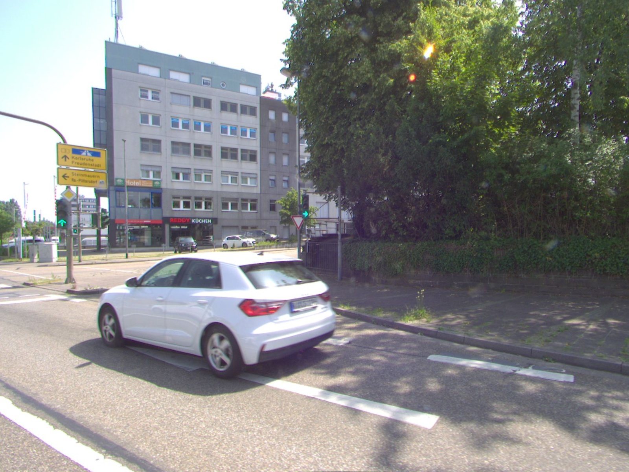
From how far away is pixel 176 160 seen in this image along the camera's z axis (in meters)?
49.2

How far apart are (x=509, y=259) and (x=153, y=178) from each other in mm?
46046

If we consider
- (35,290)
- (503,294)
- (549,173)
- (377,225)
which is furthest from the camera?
(35,290)

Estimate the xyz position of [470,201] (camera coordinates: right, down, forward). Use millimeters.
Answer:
(4291, -913, 10343)

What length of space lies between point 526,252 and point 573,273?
3.81ft

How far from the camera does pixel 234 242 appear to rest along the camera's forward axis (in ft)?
149

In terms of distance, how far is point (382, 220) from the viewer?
1340 cm

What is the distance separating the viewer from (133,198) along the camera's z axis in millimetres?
58015

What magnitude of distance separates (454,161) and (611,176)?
3636mm

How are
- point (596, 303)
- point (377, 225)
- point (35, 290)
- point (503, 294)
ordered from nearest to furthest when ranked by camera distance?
point (596, 303) < point (503, 294) < point (377, 225) < point (35, 290)

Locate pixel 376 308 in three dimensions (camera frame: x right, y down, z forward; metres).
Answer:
(1.36, 1.51, 8.32)

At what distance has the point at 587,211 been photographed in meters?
9.25

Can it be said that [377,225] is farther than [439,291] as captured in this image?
Yes

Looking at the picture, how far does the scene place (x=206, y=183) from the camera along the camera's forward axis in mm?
50831

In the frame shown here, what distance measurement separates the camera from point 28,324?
796cm

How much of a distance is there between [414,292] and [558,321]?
177 inches

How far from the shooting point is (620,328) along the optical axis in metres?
5.97

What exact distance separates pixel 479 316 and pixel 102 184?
53.9ft

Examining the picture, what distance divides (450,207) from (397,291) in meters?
2.96

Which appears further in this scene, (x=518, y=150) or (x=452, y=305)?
(x=518, y=150)

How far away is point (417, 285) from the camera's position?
1157 centimetres

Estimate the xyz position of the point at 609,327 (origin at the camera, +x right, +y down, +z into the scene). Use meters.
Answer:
(4.91, 1.46, 6.08)

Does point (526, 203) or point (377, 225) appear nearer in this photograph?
point (526, 203)
